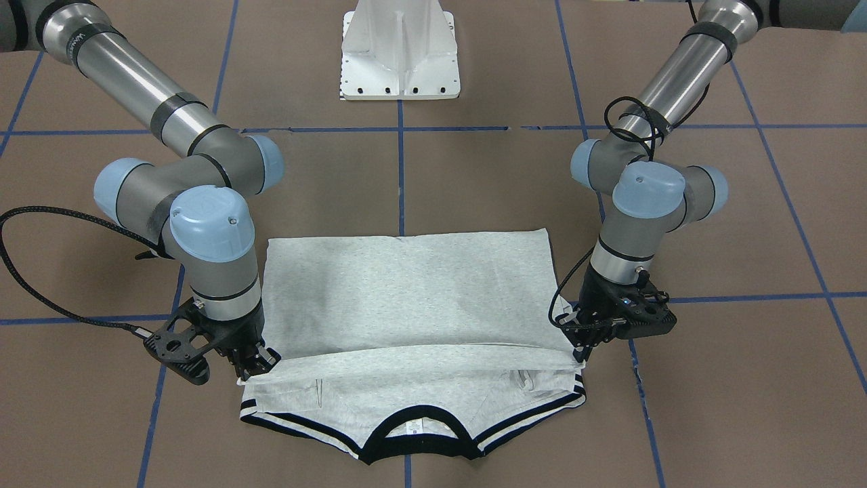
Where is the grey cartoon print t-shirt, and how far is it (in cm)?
(441, 347), 76.2 cm
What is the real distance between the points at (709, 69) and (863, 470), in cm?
68.7
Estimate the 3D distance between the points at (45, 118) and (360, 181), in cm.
67.0
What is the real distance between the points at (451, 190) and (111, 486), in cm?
74.2
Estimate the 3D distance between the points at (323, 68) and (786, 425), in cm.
113.1
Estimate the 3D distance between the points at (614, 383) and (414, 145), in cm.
59.4
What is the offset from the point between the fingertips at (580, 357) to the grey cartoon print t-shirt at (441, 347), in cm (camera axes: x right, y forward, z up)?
-22.6, -0.3, 1.7
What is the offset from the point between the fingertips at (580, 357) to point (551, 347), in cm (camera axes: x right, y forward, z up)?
-4.3, 1.6, 1.3
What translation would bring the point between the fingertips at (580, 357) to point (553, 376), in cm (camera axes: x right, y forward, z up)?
-4.3, 0.7, -3.3
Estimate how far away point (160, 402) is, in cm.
75.2
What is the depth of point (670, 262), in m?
0.895
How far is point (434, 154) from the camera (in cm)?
97.4
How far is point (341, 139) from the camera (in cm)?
97.9
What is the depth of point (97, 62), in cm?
62.7
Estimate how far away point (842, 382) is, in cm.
81.2
